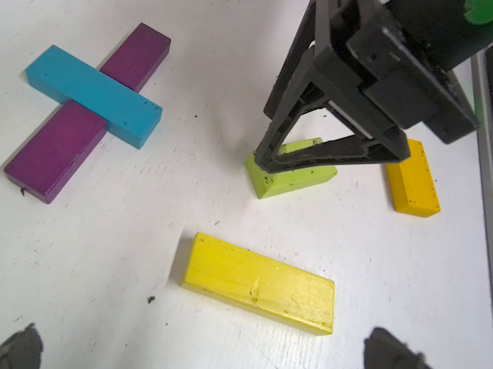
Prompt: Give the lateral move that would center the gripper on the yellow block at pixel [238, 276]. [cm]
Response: It comes to 2.1 centimeters to the right.

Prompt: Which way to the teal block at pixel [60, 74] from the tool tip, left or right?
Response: I'd say left.

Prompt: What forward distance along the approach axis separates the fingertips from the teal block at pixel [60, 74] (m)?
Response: Approx. 0.163 meters.

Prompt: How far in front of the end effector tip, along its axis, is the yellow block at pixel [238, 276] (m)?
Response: I'd say 0.080 meters.

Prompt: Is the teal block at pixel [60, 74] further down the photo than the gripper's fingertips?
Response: No.

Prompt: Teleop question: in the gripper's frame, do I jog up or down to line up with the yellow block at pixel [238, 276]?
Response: It's down in the gripper's frame.

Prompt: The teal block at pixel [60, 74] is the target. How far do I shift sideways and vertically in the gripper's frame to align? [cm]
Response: You'd move 9.5 centimeters to the left and 3.3 centimeters up.

